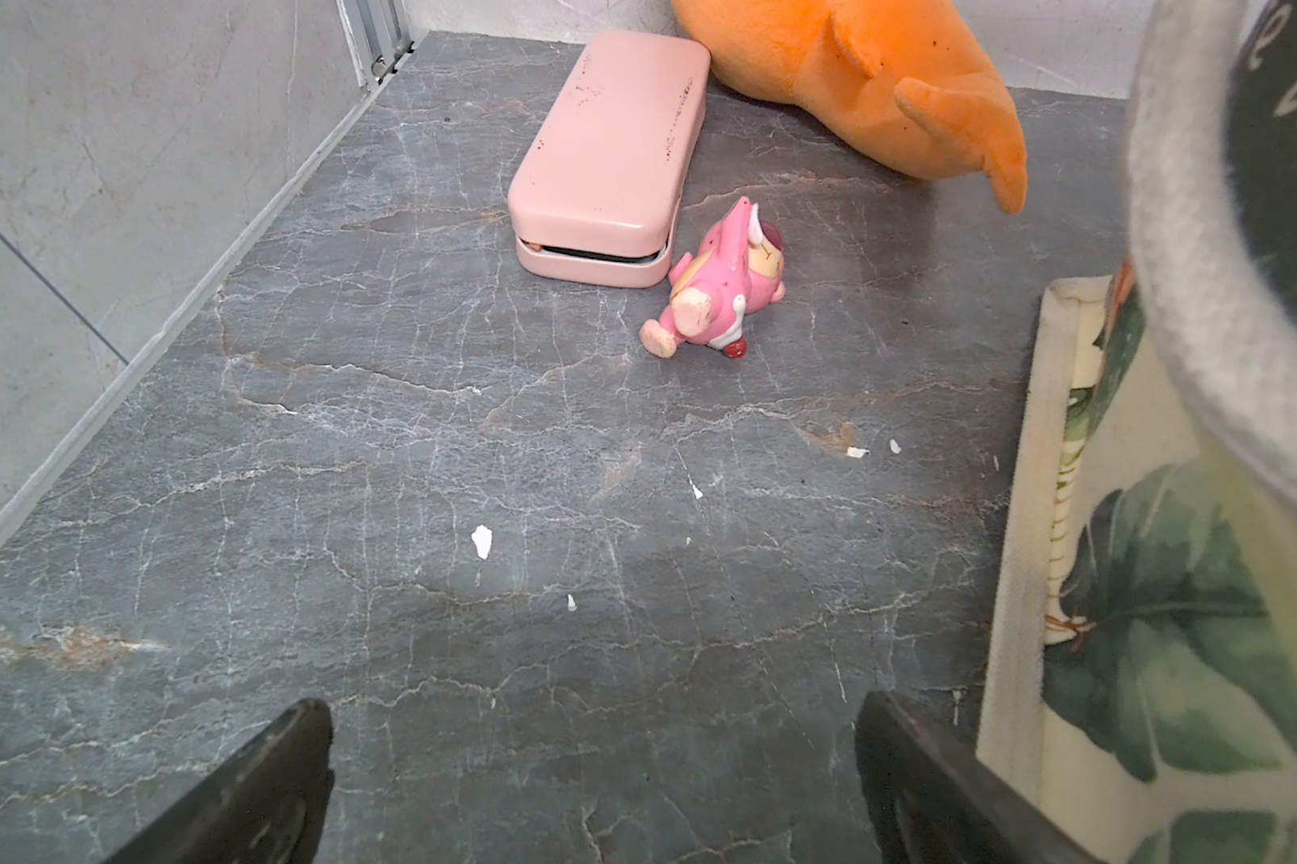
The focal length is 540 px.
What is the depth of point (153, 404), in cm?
20.4
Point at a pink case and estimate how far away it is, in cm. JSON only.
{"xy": [595, 186], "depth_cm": 21.6}
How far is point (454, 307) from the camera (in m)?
0.23
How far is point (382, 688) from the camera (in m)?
0.15
